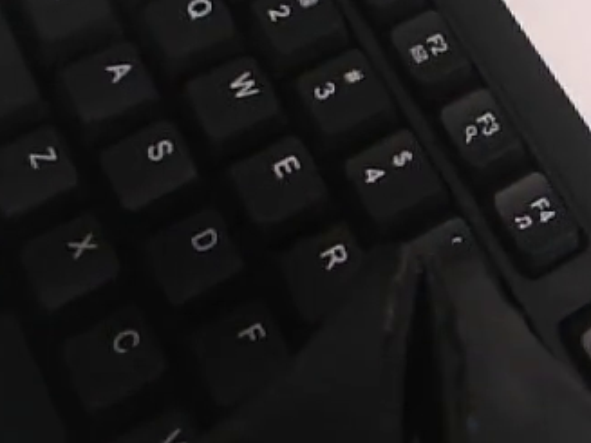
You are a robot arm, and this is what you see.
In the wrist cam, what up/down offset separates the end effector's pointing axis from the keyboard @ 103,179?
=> The keyboard @ 103,179 is 4mm up.
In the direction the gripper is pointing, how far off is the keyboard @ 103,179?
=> Around 48mm forward.
